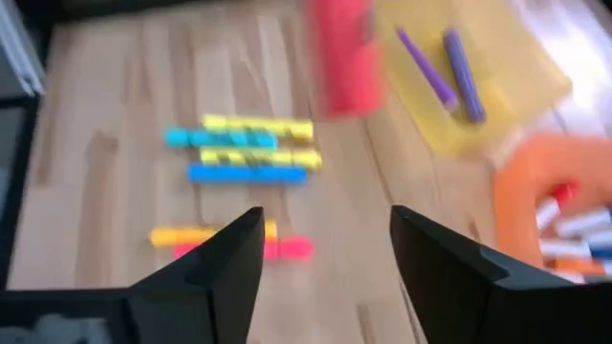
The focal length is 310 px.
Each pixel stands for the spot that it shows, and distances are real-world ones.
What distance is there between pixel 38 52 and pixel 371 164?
17.58 inches

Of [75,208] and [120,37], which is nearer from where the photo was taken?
[75,208]

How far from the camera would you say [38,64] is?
38.4 cm

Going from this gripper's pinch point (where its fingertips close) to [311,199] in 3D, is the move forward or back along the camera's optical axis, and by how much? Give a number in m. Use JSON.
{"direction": "forward", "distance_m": 0.208}

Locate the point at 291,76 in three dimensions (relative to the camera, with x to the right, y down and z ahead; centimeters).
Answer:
(-1.7, -11.4, 37.9)

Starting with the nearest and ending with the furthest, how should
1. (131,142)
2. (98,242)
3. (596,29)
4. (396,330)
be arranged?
(396,330), (98,242), (131,142), (596,29)

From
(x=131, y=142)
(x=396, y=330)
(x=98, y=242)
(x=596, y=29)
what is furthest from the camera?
(x=596, y=29)

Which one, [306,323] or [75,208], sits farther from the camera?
[75,208]

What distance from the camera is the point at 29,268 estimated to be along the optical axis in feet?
0.975

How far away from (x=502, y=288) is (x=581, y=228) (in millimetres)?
323

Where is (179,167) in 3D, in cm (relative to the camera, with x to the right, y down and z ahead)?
(-13.5, -0.3, 33.5)

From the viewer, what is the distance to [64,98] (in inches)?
14.76

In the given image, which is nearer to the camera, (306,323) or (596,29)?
(306,323)

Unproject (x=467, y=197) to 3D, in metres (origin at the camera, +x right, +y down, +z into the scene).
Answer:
(0.164, 0.027, 0.313)

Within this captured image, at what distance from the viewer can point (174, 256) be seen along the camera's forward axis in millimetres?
298

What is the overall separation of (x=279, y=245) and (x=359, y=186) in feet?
0.329

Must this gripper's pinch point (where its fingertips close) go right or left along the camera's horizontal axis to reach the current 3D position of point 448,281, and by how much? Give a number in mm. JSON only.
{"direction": "right", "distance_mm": 23}

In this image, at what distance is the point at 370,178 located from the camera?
1.066ft

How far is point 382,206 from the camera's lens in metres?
0.312

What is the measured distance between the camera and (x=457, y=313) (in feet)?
0.231

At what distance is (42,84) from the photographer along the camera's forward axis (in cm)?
38.2

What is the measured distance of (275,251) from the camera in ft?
0.942

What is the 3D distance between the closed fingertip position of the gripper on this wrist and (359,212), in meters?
0.208

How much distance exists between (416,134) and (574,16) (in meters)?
0.285

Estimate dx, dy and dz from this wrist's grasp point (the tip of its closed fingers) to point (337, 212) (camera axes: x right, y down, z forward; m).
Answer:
(0.021, 0.023, 0.202)

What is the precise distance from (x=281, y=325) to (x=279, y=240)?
7.5cm

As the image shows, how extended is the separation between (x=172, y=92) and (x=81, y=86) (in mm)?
117
